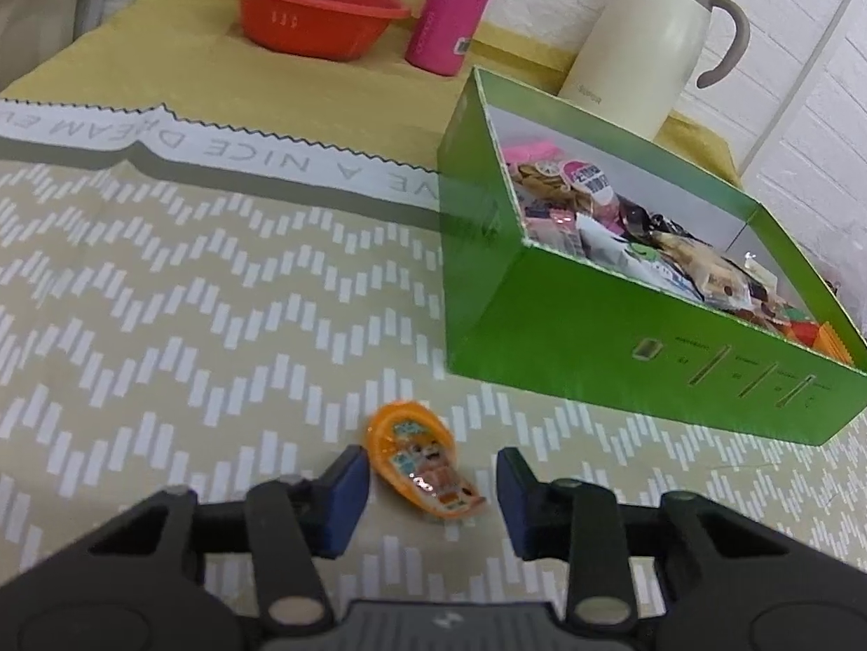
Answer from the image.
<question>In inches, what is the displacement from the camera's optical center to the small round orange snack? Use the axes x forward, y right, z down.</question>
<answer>(6.5, -0.5, 1.5)</answer>
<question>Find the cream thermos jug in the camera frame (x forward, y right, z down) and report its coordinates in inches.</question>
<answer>(19.8, 7.8, -11.4)</answer>
